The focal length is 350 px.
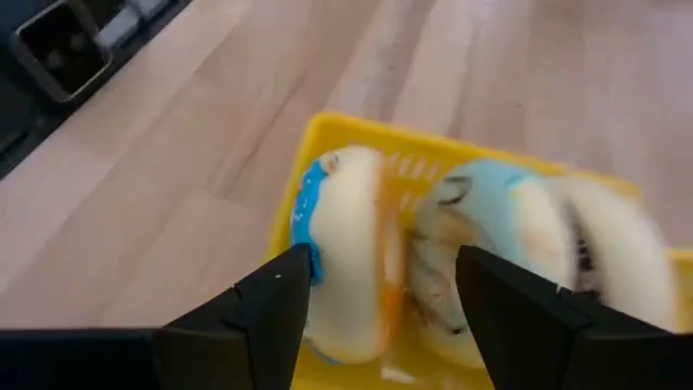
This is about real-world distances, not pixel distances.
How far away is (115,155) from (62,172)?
0.027 meters

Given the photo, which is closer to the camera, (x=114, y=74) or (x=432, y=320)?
(x=432, y=320)

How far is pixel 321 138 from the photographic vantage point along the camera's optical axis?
0.158 m

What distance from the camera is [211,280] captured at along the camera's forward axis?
170 mm

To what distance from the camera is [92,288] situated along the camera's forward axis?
161mm

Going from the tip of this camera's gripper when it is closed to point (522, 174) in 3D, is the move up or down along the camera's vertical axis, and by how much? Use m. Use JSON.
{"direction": "up", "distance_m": 0.027}

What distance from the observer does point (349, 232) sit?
4.08 inches

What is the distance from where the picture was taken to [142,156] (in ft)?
0.653

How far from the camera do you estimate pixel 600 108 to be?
0.270m

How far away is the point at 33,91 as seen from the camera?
7.76 inches

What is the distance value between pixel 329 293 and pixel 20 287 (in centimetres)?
15.4

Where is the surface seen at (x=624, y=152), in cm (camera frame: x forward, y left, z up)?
(24.9, -19.8, 3.3)

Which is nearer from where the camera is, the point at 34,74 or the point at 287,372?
the point at 287,372

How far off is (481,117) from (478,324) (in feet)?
0.626

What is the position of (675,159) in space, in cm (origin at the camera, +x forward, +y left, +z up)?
(25.1, -23.6, 2.8)

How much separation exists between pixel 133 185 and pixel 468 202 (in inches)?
6.78

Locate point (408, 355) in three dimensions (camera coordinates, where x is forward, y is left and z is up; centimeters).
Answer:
(16.0, -2.8, -7.2)

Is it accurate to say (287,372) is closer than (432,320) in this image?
Yes

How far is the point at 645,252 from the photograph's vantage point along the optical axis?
11.0 cm

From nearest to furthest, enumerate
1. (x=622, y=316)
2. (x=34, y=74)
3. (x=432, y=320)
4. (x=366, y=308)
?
(x=622, y=316) < (x=366, y=308) < (x=432, y=320) < (x=34, y=74)

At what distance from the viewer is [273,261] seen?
0.092m

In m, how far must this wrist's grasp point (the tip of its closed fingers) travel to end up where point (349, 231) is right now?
0.014

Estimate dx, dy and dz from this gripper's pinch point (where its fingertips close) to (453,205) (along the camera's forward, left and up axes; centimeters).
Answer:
(2.0, -2.8, 1.6)

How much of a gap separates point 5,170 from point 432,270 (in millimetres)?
224

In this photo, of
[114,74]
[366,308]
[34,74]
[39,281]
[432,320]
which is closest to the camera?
[366,308]

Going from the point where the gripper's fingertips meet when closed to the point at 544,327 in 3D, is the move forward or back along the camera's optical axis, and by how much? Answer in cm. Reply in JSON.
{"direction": "back", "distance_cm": 4.4}
